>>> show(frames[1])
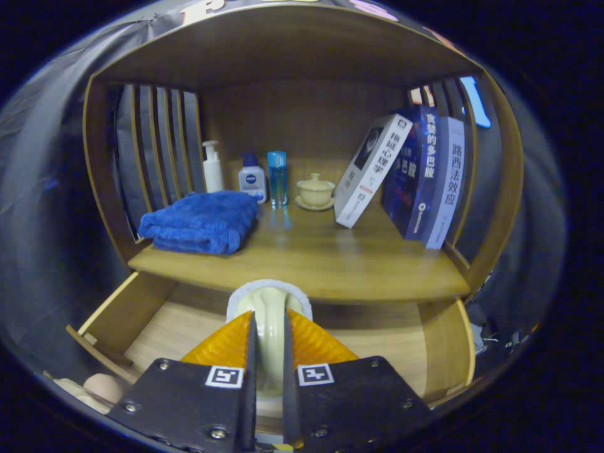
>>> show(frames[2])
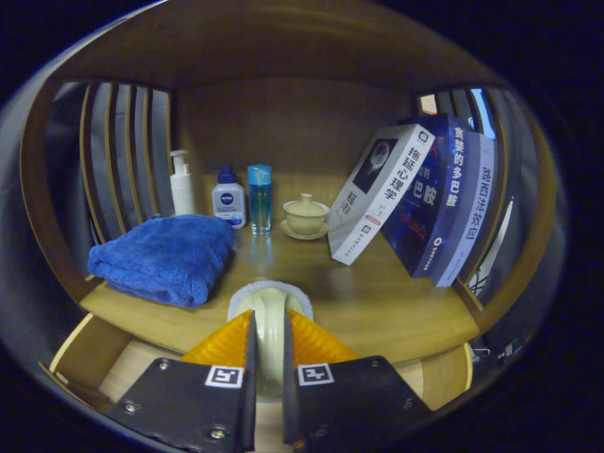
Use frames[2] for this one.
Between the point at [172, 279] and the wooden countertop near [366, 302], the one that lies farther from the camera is the wooden countertop near [366, 302].
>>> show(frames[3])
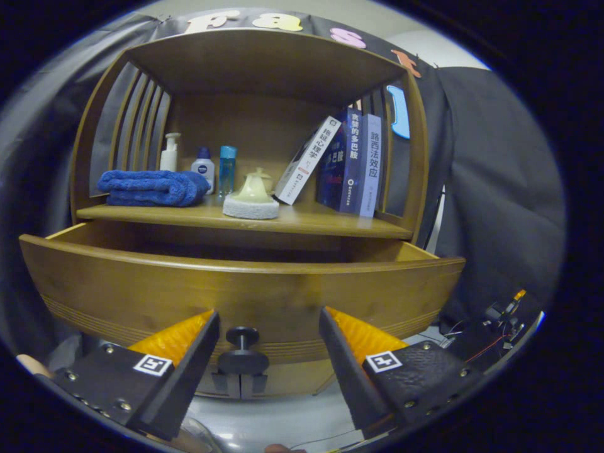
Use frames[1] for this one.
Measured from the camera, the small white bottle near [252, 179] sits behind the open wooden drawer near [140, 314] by 0.201m.
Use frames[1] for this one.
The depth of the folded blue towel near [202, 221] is 0.261m.
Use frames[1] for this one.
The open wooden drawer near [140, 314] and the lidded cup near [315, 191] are 0.425m apart.
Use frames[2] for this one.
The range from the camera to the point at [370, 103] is 0.331m.
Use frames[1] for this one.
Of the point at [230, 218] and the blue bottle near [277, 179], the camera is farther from the blue bottle near [277, 179].
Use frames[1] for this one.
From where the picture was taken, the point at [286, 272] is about 0.254m away.
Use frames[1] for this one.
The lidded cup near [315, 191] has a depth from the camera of 0.404m.
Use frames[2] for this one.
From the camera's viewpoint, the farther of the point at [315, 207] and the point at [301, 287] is the point at [315, 207].
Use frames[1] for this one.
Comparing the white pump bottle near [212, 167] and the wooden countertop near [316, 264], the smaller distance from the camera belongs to the wooden countertop.
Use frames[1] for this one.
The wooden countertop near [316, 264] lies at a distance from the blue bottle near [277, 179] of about 0.238m.
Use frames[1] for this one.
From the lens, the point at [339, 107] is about 0.404m away.
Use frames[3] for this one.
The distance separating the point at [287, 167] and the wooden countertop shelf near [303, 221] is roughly 0.335m.
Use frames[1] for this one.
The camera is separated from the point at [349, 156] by 0.468m.
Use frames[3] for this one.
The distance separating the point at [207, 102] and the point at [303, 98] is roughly 0.290m.
